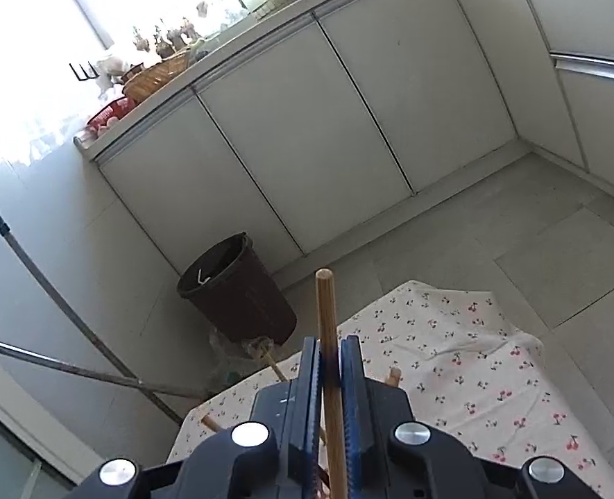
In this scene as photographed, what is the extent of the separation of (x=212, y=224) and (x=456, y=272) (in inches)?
29.70

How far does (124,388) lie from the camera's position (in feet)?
2.922

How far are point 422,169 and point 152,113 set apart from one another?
84.4 centimetres

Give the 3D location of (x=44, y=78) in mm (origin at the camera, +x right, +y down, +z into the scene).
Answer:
(-875, -559, 1137)

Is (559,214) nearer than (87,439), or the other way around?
(87,439)

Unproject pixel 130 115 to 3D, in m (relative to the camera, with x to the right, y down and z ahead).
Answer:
(-0.531, -0.396, 1.156)

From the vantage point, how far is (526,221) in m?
1.051

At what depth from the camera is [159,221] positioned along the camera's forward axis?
132.6 cm

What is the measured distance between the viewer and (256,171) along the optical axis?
4.168 ft

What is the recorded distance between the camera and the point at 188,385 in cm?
112.0

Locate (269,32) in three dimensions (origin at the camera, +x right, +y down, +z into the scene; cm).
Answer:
(-11.1, -60.5, 108.4)

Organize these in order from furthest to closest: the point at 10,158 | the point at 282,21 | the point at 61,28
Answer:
the point at 61,28 → the point at 282,21 → the point at 10,158

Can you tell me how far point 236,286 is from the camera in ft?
3.687

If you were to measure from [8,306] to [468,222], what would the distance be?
1.203 metres

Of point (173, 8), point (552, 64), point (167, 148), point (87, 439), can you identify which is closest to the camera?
point (87, 439)

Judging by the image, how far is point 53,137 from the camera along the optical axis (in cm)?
107.2

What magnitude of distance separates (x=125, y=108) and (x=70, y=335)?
786mm

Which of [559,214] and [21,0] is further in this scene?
[21,0]

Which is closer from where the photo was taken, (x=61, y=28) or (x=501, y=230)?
(x=501, y=230)

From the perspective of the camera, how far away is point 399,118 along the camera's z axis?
1212 mm

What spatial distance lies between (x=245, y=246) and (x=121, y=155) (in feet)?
1.661

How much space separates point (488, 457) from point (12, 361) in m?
0.771

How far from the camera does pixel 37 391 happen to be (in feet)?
2.165
